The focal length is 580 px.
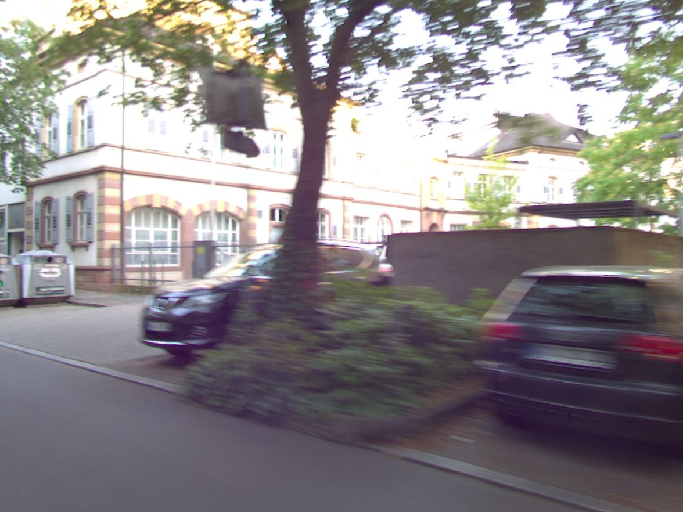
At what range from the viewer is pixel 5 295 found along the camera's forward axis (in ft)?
52.7

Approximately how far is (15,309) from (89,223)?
5.44 meters

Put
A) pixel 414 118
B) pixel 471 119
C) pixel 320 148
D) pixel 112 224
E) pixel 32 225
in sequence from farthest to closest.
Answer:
1. pixel 32 225
2. pixel 112 224
3. pixel 414 118
4. pixel 471 119
5. pixel 320 148

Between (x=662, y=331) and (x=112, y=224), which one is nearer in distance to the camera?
(x=662, y=331)

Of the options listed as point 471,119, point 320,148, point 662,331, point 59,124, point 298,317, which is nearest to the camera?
point 662,331

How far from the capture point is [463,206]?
41.2m

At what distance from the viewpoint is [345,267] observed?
574 centimetres

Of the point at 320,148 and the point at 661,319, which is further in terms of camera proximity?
the point at 320,148

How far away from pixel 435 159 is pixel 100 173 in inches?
918

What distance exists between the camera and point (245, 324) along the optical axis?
744 cm

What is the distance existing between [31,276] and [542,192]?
36.7 meters

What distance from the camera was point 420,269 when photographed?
12314 millimetres

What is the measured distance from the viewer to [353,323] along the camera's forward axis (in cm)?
656

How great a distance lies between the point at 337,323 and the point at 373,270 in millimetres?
1904

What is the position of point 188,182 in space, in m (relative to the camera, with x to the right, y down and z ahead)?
(-6.31, -2.94, 23.68)

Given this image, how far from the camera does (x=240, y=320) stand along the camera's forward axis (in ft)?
21.6

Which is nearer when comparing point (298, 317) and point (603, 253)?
point (298, 317)

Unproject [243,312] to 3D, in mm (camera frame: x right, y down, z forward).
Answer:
(-1122, 627, 6603)

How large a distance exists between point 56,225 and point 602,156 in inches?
1067

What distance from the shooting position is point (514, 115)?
1029 centimetres

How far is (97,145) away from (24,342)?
12.7 meters

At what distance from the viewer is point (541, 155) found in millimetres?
43786

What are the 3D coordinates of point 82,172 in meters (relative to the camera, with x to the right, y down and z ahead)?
(-10.02, -3.14, 22.09)
